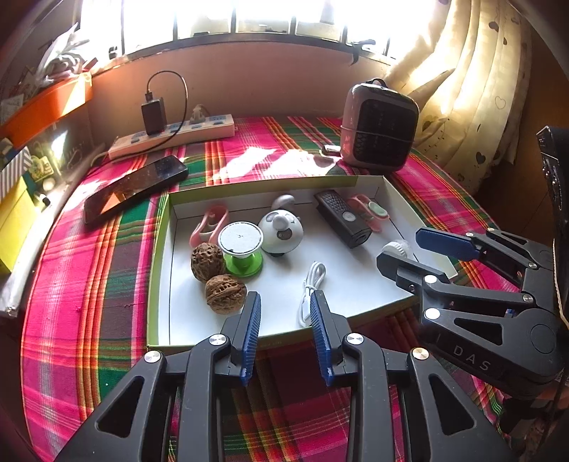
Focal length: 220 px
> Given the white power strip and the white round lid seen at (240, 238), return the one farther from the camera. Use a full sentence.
Given the white power strip and the white round lid seen at (240, 238), the farther one from the lens is the white power strip.
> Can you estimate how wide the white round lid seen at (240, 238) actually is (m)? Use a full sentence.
To fit around the white round lid seen at (240, 238), the fingers should spread 0.033 metres.
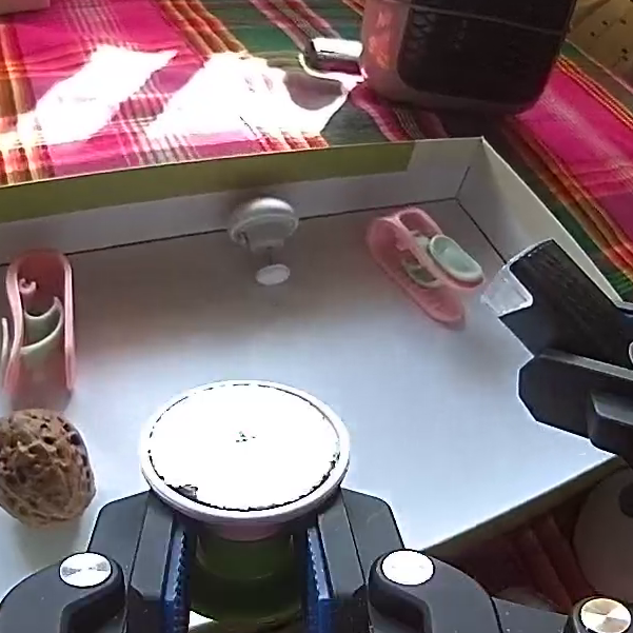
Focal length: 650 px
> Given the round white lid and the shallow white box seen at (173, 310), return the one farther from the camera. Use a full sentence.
Given the round white lid and the shallow white box seen at (173, 310), the farther one from the lens is the shallow white box.
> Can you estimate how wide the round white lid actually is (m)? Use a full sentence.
To fit around the round white lid, the fingers should spread 0.032 metres.
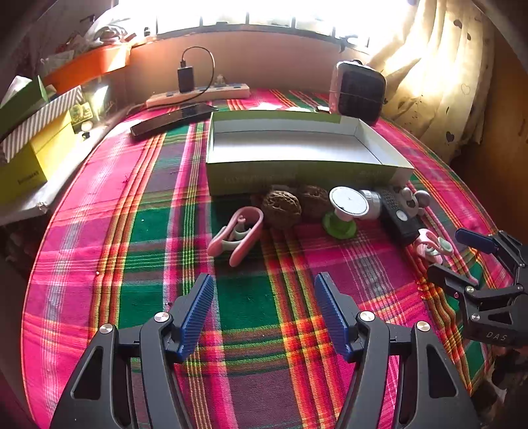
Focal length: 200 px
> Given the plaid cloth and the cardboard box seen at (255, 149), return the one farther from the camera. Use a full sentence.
Given the plaid cloth and the cardboard box seen at (255, 149), the farther one from the lens is the cardboard box.
